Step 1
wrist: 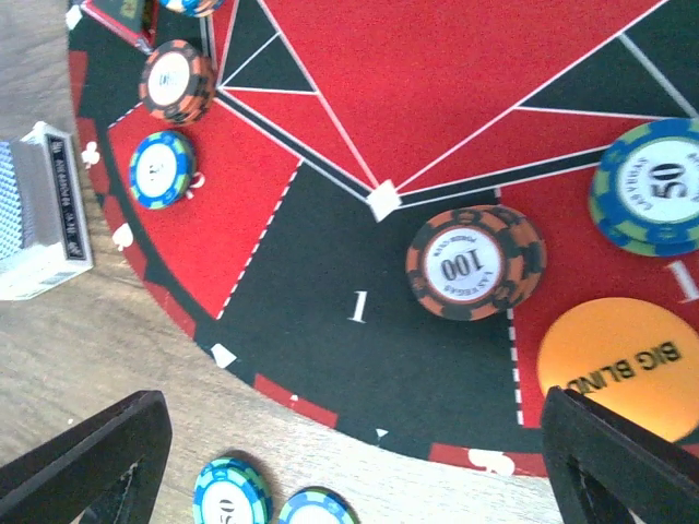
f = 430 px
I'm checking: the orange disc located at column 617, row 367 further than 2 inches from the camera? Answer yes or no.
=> Yes.
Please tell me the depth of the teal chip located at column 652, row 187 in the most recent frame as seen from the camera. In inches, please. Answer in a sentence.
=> The camera is 5.3 inches from the teal chip located at column 652, row 187 in the most recent frame.
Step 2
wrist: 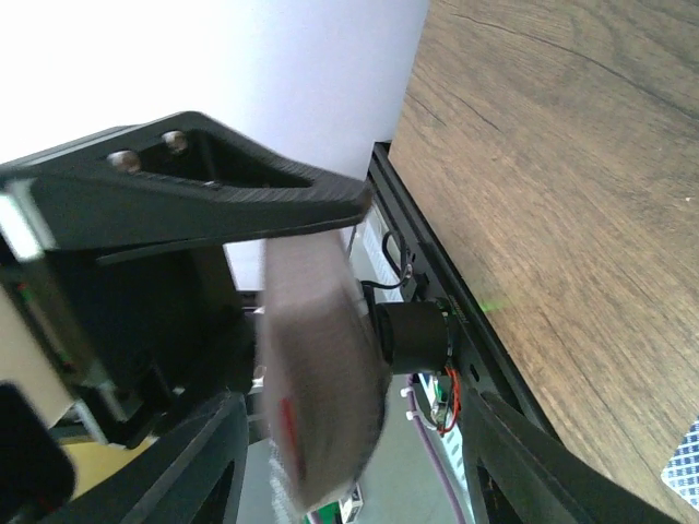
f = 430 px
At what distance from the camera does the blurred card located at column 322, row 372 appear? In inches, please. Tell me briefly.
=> Close to 3.1 inches.
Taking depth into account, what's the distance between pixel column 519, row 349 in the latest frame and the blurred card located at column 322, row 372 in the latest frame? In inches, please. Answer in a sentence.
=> They're about 10.0 inches apart.
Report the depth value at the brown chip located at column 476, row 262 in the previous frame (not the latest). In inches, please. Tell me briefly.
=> Somewhere near 5.9 inches.
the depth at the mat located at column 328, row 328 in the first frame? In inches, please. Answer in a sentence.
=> It's about 7.3 inches away.
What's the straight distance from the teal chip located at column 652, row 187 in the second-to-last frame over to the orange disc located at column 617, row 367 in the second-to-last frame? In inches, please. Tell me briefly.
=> Somewhere around 2.3 inches.
